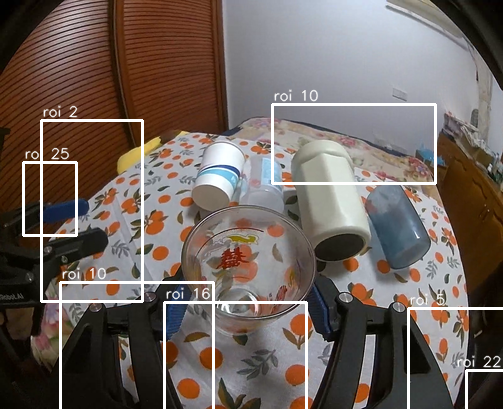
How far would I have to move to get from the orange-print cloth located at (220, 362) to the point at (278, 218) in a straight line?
13.3 cm
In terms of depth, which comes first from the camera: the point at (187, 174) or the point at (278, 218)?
the point at (278, 218)
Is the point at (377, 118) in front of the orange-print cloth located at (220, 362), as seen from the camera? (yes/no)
no
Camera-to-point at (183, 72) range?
80.8 cm
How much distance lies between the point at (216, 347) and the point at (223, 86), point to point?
141.8 cm
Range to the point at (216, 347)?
13.7 cm
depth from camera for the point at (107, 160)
65.5 cm
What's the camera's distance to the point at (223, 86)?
115.6 cm
